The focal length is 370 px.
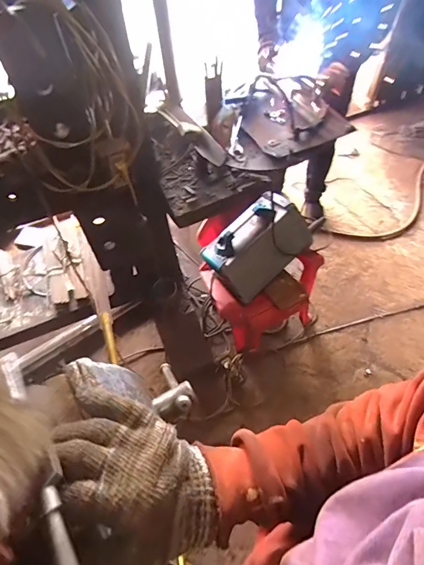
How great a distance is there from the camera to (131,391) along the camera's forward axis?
404 millimetres

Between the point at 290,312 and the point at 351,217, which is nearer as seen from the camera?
the point at 290,312

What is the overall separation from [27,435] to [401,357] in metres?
1.48

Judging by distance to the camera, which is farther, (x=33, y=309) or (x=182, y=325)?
(x=182, y=325)

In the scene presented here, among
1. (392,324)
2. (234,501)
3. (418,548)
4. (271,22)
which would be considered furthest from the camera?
(392,324)

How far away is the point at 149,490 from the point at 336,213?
1.78 metres

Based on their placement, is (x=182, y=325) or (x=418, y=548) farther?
(x=182, y=325)

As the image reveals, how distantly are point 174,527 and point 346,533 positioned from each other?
135mm

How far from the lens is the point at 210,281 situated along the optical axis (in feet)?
4.42

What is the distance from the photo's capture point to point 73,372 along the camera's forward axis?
39.0 centimetres

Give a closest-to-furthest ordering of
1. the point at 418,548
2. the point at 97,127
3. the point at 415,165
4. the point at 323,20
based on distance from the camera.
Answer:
the point at 418,548 < the point at 97,127 < the point at 323,20 < the point at 415,165

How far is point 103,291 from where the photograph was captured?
4.214 ft

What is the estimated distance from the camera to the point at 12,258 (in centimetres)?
129.3

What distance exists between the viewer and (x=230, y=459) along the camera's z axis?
1.219 ft

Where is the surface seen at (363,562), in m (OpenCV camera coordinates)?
(0.096, 0.177, 0.245)

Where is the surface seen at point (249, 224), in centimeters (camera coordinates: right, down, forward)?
(12.9, -20.0, 127.1)

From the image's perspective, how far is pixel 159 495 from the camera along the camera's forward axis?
12.20 inches

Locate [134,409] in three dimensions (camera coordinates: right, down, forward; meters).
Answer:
(-0.073, 0.118, 0.357)

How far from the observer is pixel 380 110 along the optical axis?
213.4 cm

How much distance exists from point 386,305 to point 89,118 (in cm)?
135.4

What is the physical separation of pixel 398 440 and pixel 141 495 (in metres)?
0.23

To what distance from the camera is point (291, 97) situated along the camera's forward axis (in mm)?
1054

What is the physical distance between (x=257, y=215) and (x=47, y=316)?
0.76 metres
